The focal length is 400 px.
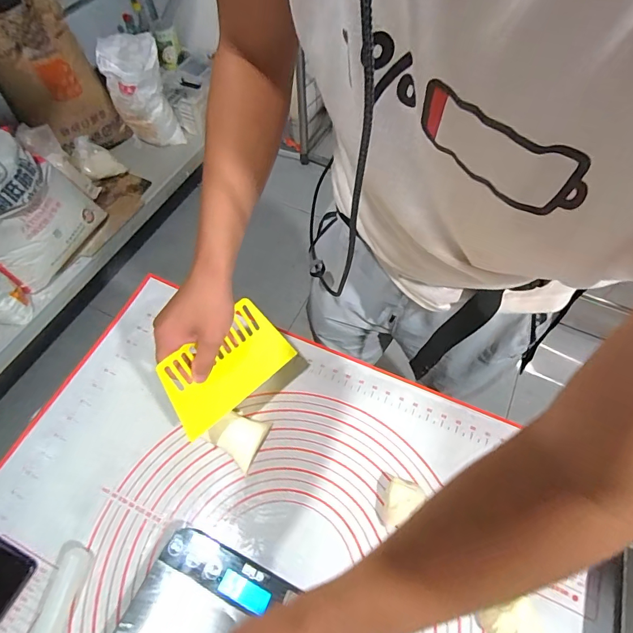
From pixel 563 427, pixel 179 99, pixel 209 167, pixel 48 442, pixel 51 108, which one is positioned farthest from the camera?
pixel 179 99

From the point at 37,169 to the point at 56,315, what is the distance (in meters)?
0.485

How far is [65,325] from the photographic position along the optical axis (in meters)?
1.495

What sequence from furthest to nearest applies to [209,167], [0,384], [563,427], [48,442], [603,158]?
[0,384]
[48,442]
[209,167]
[563,427]
[603,158]

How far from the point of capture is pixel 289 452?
53.8cm

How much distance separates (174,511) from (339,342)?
0.380m

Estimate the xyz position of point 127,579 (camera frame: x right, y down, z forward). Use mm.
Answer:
(-212, 296, 454)

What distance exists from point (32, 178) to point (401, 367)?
1.284 metres

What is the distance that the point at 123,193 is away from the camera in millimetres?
1623

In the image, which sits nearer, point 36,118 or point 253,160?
point 253,160

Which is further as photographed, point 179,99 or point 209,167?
point 179,99

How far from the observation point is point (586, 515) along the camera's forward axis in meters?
0.214

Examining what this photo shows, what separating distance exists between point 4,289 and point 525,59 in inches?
59.43

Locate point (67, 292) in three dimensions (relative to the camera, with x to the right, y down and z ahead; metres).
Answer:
(-0.878, -0.085, 1.422)

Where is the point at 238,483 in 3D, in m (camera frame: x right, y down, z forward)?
(-0.099, 0.211, 0.512)

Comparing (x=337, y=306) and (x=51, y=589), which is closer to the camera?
(x=51, y=589)

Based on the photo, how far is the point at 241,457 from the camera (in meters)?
0.515

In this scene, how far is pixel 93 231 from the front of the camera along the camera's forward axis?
1479mm

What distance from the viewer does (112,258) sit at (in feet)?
5.187

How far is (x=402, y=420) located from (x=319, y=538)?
0.596 ft

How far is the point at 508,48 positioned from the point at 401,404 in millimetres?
459

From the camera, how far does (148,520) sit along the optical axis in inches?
19.01

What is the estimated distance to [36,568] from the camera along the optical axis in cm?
45.3
